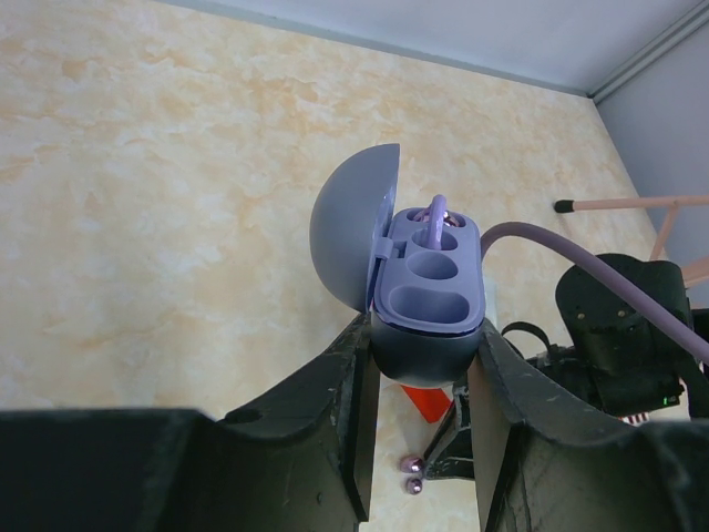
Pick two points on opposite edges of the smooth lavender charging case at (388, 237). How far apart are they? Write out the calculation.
Real size ≈ 6.5 cm
Endpoints: (340, 165), (471, 362)
Size in pixels = √((471 - 340)² + (362 - 165)²) = 237 px
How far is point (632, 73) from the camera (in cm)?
91.3
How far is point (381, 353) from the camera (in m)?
0.12
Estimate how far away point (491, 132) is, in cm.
68.1
